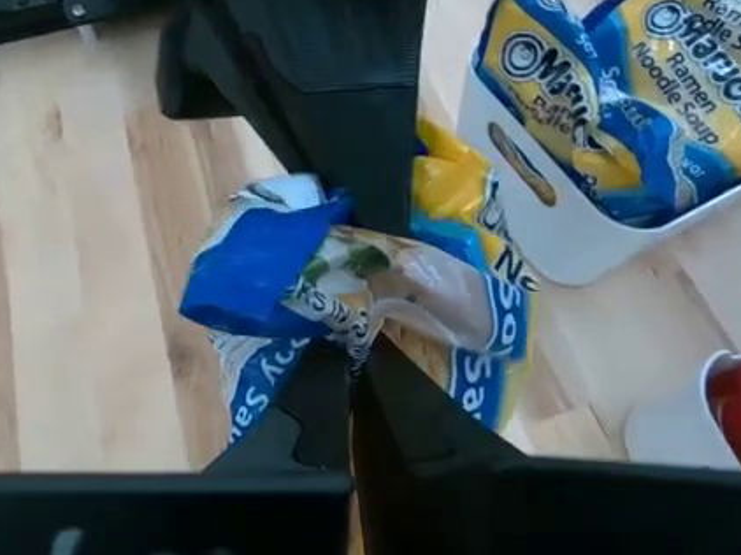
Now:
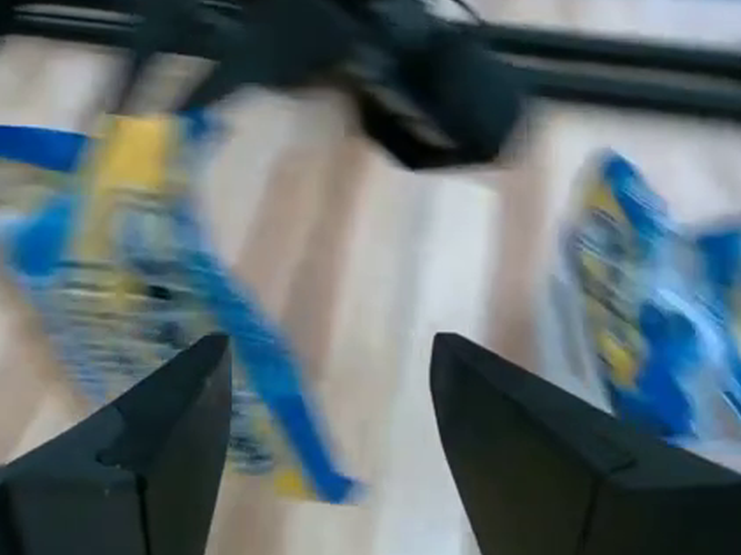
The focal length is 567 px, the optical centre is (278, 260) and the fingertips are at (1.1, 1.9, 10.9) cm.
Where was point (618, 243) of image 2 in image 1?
[551, 58]
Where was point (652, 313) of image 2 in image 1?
[612, 110]
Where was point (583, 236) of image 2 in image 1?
[512, 66]
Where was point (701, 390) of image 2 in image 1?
[674, 163]
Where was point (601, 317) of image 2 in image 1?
[559, 136]
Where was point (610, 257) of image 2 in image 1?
[548, 75]
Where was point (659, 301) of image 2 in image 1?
[611, 97]
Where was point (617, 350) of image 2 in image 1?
[594, 160]
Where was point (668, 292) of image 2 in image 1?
[607, 86]
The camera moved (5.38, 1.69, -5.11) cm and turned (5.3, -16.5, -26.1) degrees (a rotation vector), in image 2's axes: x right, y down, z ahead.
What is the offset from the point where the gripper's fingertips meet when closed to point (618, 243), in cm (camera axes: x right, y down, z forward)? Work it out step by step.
Same point in image 1: (551, 58)
Lens distortion: small
Without the rotation = (551, 58) rotated by (-5.3, 16.5, 26.1) degrees = (847, 284)
Disparity in x = 847 - 618 = 229 px
Pixels from centre = 847 - 278 = 569 px
Depth = (focal length × move right - pixels from centre × move ahead) / disparity = (567 × 5.38 - 569 × (-5.11)) / 229 = (3050.46 - (-2907.59)) / 229 = 5958.05 / 229 = 26.0 cm
Right of the camera ≈ 15.8 cm
Down from the camera ≈ -0.8 cm
From the fingertips = (right, down, depth) - fingertips = (15.8, -0.8, 26.0) - (1.1, 1.9, 10.9) = (14.7, -2.7, 15.1) cm
If I closed now, would that point be between the fingertips? no
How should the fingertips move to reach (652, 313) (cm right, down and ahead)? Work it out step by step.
Same point in image 1: (612, 110)
Lens distortion: small
Without the rotation = (612, 110) rotated by (-5.3, 16.5, 26.1) degrees = (909, 377)
Disparity in x = 909 - 652 = 257 px
Pixels from centre = 909 - 278 = 631 px
Depth = (focal length × move right - pixels from centre × move ahead) / disparity = (567 × 5.38 - 631 × (-5.11)) / 257 = (3050.46 - (-3224.41)) / 257 = 6274.87 / 257 = 24.4 cm
Right of the camera ≈ 16.3 cm
Down from the camera ≈ 2.3 cm
From the fingertips = (right, down, depth) - fingertips = (16.3, 2.3, 24.4) - (1.1, 1.9, 10.9) = (15.2, 0.4, 13.5) cm
If I closed now, would that point be between the fingertips? no
